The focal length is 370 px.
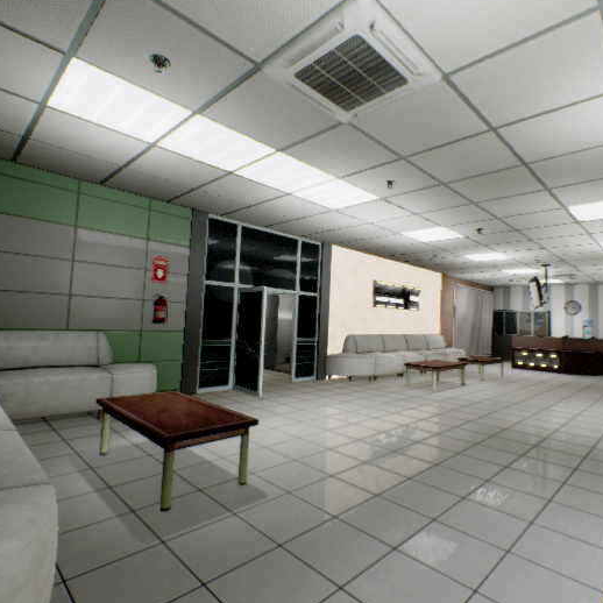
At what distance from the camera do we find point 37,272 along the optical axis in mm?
5360

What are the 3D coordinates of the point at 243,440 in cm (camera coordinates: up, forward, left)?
(-116, 317, 47)

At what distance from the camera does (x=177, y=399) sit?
3.88m

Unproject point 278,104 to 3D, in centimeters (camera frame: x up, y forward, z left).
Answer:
(175, 333, 19)

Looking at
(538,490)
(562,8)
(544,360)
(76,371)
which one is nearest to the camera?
(562,8)

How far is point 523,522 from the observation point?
8.44 feet

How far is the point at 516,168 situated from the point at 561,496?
11.4 feet

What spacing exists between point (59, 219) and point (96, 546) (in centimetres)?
468

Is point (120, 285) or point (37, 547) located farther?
point (120, 285)

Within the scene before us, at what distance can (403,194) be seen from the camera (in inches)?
212

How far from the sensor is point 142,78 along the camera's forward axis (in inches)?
123

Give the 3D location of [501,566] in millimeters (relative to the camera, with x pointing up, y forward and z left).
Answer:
(-1542, 2092, -1167)

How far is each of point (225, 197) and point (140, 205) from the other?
1.41 meters

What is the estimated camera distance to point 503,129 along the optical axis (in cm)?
343

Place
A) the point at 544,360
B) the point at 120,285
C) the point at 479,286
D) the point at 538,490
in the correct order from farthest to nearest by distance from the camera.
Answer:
1. the point at 479,286
2. the point at 544,360
3. the point at 120,285
4. the point at 538,490

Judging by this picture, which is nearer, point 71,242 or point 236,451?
point 236,451

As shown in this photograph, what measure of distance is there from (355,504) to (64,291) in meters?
4.94

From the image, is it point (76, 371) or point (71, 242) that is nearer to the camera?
point (76, 371)

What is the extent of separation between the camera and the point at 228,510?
2.73 m

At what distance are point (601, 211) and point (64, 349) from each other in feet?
26.7

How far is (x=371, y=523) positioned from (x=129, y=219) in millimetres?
5577

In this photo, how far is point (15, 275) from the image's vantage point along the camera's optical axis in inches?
205

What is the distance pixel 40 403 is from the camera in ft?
15.0
